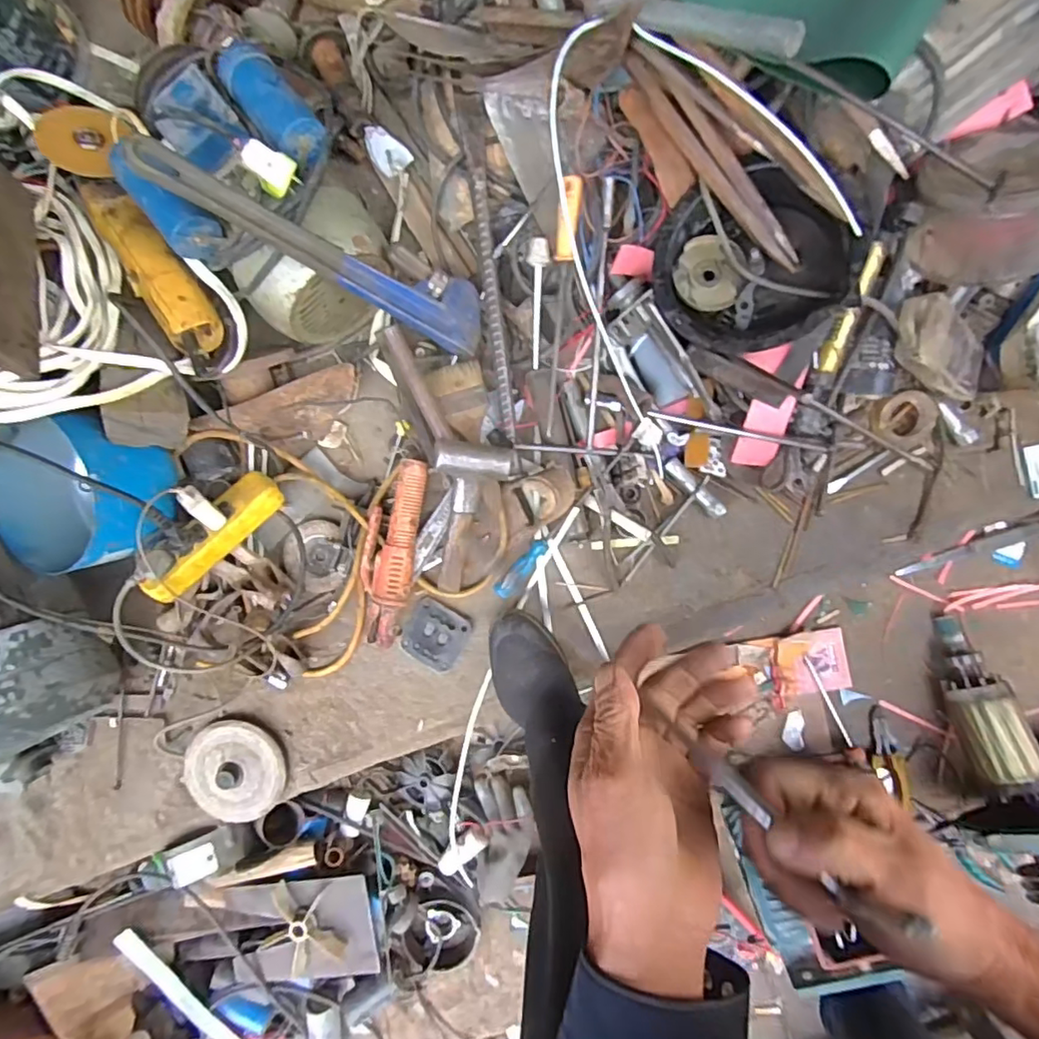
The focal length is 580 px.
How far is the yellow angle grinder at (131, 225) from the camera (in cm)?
63.8
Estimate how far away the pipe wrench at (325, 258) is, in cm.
59.4
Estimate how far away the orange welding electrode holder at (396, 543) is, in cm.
71.5
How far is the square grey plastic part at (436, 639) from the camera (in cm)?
76.8
